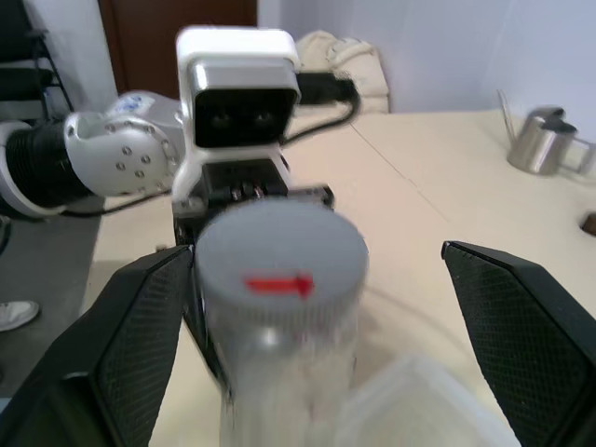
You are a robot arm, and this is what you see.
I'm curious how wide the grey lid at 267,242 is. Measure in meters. To fit around the grey lid at 267,242, the fingers should spread 0.044 meters.
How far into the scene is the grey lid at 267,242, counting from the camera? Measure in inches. The grey lid at 267,242 is at a depth of 3.9 inches.
